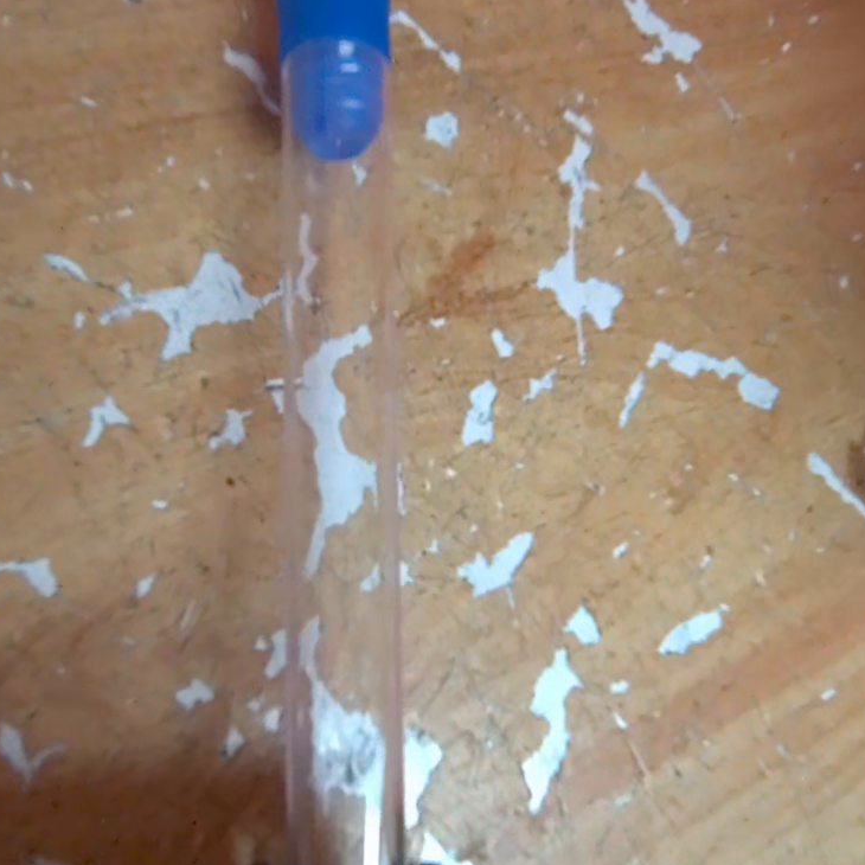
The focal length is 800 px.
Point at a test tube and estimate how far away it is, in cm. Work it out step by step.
Position in the image: (327, 147)
Edge pixels: (286, 576), (399, 576)
Size in pixels = 399 - 286 = 113 px
True size ≈ 1.5 cm
Distance = focal length × true size / size in pixels = 800 × 1.5 / 113 = 10.6 cm
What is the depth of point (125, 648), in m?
0.10
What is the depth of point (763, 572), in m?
0.15
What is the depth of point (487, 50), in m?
0.14
